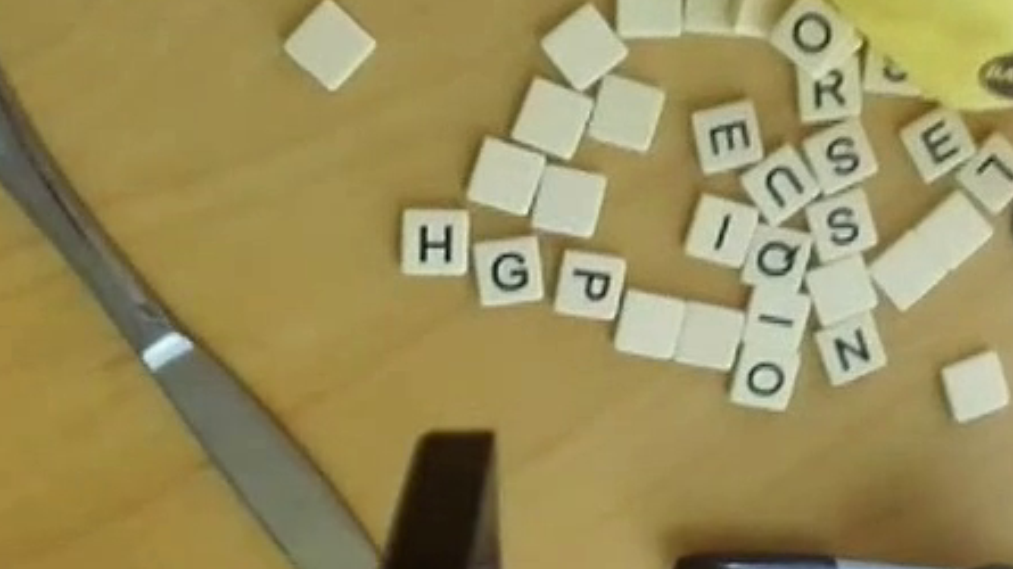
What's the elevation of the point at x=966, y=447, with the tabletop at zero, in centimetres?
about 0.0 cm
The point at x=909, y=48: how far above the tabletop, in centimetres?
about 1.9 cm
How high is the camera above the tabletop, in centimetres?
about 47.2 cm
